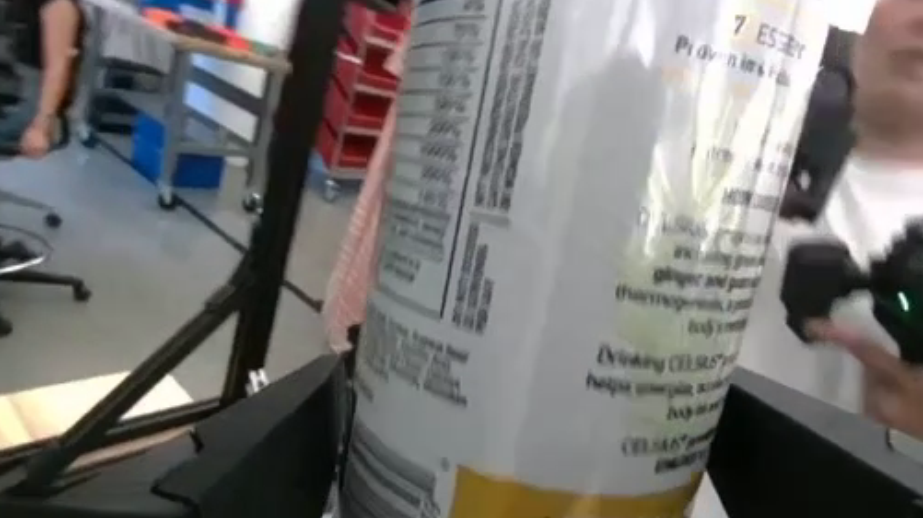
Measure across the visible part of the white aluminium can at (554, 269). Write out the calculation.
Actual size ≈ 5.0 cm
Edges: (382, 242), (751, 300)
Apparent size = √((751 − 382)² + (300 − 242)²) = 374 px
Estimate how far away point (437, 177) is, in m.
0.075
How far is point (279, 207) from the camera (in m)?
0.570
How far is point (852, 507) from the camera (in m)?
0.068
